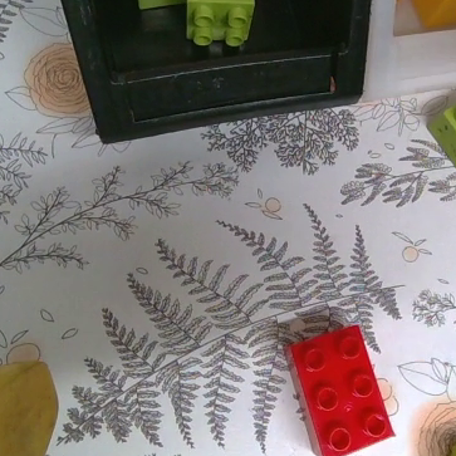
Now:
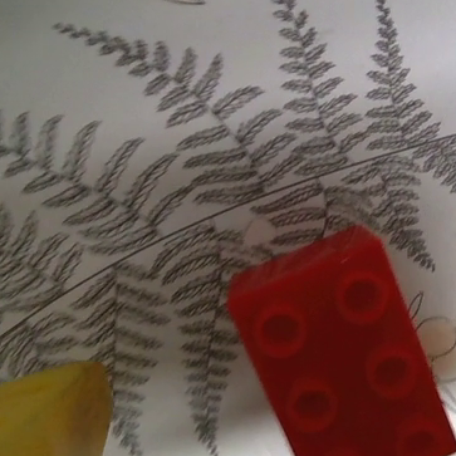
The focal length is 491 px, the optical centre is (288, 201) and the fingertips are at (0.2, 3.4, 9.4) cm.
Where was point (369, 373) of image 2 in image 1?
[354, 387]
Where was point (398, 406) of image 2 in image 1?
[366, 406]
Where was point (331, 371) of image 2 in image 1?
[336, 382]
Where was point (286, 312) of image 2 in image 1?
[318, 351]
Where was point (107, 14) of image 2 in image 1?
[239, 218]
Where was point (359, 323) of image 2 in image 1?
[350, 361]
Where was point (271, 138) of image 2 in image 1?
[306, 281]
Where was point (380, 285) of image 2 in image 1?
[359, 343]
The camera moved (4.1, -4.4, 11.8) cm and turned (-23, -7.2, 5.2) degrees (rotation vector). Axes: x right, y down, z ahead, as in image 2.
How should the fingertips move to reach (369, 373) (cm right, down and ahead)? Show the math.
In image 1: (354, 387)
Lens distortion: small
Without the rotation = (354, 387) rotated by (23, 7.2, -5.2) degrees = (420, 175)
Shift in y = 175 - 373 = -198 px
Pixels from centre = 175 - 201 = -26 px
Depth = (focal length × move down - pixels from centre × move ahead) / shift = (491 × (-4.4) - (-26) × 11.8) / (-198) = (-2160.4 - (-306.8)) / (-198) = -1853.6 / (-198) = 9.4 cm
Right of the camera = (x - centre x) × depth / focal length = (369 - 288) × 9.4 / 491 = 1.6 cm
Down from the camera = (y - centre y) × depth / focal length = (373 - 201) × 9.4 / 491 = 3.3 cm
Offset = (right, down, depth) - fingertips = (1.6, 3.3, 9.4) - (0.2, 3.4, 9.4) = (1.4, -0.1, 0.0) cm
Between the fingers? yes
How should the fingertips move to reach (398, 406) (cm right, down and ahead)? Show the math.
In image 1: (366, 406)
Lens distortion: small
Without the rotation = (366, 406) rotated by (23, 7.2, -5.2) degrees = (432, 191)
Shift in y = 191 - 406 = -215 px
Pixels from centre = 191 - 201 = -10 px
Depth = (focal length × move down - pixels from centre × move ahead) / shift = (491 × (-4.4) - (-10) × 11.8) / (-215) = (-2160.4 - (-118)) / (-215) = -2042.4 / (-215) = 9.5 cm
Right of the camera = (x - centre x) × depth / focal length = (398 - 288) × 9.5 / 491 = 2.1 cm
Down from the camera = (y - centre y) × depth / focal length = (406 - 201) × 9.5 / 491 = 4.0 cm
Offset = (right, down, depth) - fingertips = (2.1, 4.0, 9.5) - (0.2, 3.4, 9.4) = (1.9, 0.6, 0.1) cm
Between the fingers? yes
